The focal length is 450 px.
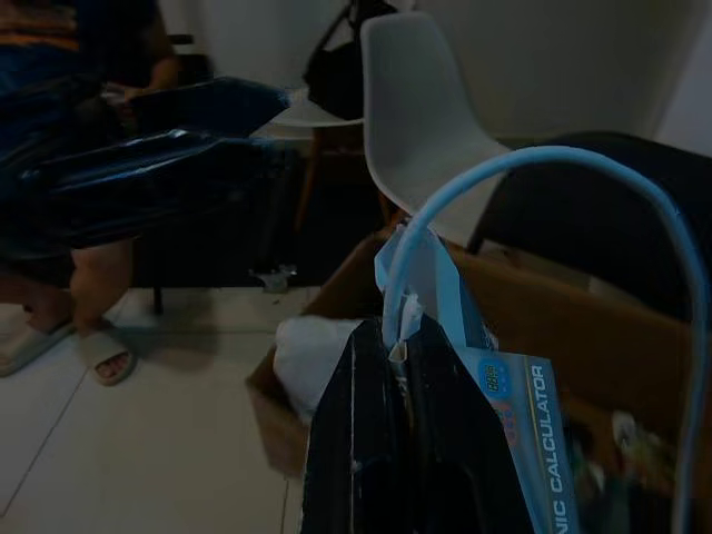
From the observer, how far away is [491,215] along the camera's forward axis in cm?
63.3

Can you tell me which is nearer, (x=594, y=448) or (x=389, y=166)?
(x=594, y=448)

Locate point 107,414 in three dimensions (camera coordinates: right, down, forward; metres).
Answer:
(-0.534, 0.326, 0.951)

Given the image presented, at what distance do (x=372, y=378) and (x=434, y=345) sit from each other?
0.014 metres

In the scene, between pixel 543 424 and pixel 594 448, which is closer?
pixel 543 424

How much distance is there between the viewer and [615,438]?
50.9cm

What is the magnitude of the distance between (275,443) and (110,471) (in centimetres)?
61.8

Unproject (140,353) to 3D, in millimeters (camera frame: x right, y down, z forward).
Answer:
(-524, 221, 1078)

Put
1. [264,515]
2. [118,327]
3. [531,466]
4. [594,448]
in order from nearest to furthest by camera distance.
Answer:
[531,466] < [594,448] < [264,515] < [118,327]

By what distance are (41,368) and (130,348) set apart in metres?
0.193

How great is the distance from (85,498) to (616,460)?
88.6 centimetres

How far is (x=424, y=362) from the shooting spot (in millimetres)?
79

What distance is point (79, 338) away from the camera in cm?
104.1

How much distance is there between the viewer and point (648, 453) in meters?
0.494

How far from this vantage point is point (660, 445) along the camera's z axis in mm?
506

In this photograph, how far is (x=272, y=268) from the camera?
119.9 centimetres

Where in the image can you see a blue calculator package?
(505, 417)

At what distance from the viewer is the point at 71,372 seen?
1.032 metres
